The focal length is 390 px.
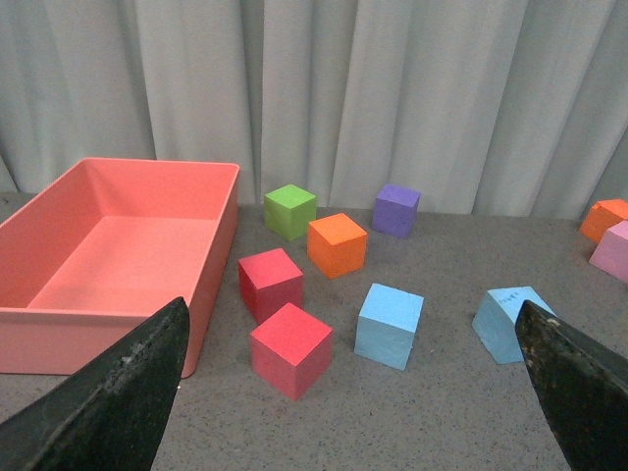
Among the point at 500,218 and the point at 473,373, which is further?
the point at 500,218

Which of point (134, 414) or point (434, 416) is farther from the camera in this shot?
point (434, 416)

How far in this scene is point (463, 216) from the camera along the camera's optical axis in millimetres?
728

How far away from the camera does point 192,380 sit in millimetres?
399

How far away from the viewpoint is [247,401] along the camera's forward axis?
1.255 feet

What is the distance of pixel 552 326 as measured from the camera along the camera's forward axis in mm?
86

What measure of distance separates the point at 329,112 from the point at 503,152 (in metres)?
0.311

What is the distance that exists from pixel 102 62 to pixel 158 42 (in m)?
0.091

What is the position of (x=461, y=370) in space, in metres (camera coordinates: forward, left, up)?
(0.431, -0.164, -0.143)

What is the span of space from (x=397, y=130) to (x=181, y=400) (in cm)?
51.5

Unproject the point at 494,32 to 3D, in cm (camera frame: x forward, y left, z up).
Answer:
(55.2, -25.7, 29.6)

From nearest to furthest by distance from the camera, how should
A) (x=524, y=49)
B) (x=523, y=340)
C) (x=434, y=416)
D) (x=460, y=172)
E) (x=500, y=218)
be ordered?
(x=523, y=340)
(x=434, y=416)
(x=524, y=49)
(x=460, y=172)
(x=500, y=218)

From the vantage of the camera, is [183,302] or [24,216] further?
[24,216]

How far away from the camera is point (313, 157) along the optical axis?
683 mm

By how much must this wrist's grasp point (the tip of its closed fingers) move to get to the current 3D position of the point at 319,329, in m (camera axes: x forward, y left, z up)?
(0.289, 0.004, -0.069)

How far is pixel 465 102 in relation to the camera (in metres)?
0.609

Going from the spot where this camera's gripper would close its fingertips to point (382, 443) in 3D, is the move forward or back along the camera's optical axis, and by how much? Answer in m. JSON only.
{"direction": "forward", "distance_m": 0.254}

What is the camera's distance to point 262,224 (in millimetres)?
661

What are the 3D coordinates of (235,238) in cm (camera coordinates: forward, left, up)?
(62.0, 12.4, 0.4)

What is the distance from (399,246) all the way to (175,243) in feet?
1.151

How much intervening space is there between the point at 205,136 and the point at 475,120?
0.439 m

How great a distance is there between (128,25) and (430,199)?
1.853 ft

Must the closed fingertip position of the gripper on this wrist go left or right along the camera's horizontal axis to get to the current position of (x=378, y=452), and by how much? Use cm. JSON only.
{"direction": "right", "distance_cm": 4.8}

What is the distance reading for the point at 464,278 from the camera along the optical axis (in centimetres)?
57.0

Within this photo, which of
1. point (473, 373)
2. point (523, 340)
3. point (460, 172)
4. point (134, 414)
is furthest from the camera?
point (460, 172)

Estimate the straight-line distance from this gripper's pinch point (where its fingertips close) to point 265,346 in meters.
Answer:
0.287

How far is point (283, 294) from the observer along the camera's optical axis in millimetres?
460
